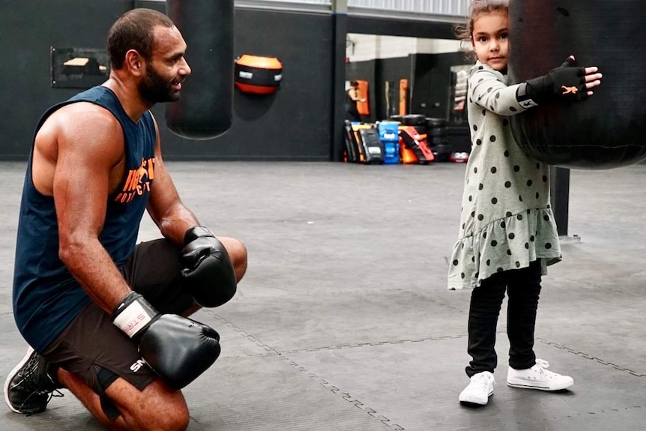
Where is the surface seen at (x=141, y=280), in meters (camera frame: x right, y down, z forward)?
(-0.56, 0.20, 2.46)

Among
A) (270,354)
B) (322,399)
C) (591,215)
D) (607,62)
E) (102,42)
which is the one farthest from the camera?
(102,42)

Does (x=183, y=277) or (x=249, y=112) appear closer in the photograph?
(x=183, y=277)

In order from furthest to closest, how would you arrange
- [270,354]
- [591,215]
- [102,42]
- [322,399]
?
[102,42]
[591,215]
[270,354]
[322,399]

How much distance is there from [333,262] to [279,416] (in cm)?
258

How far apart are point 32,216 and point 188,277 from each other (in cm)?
47

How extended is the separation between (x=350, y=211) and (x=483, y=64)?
4831 millimetres

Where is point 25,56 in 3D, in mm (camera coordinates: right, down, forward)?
(-4408, -2357, 11898)

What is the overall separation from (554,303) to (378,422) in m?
1.91

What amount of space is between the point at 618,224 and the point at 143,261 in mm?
5349

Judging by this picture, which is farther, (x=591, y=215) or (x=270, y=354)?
(x=591, y=215)

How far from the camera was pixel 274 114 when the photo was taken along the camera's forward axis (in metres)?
13.6

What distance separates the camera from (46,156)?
86.2 inches

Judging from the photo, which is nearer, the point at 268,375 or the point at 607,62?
the point at 607,62

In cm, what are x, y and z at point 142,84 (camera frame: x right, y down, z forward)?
(-52, -38, 230)

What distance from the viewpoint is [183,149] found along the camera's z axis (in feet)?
42.3

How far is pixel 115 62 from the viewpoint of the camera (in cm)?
231

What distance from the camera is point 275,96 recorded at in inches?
535

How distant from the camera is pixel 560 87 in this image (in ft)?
6.87

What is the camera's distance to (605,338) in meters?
3.35

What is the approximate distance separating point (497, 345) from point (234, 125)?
10.5 metres

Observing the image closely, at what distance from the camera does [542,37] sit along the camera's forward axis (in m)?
2.18

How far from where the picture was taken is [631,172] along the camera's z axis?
12.5 metres
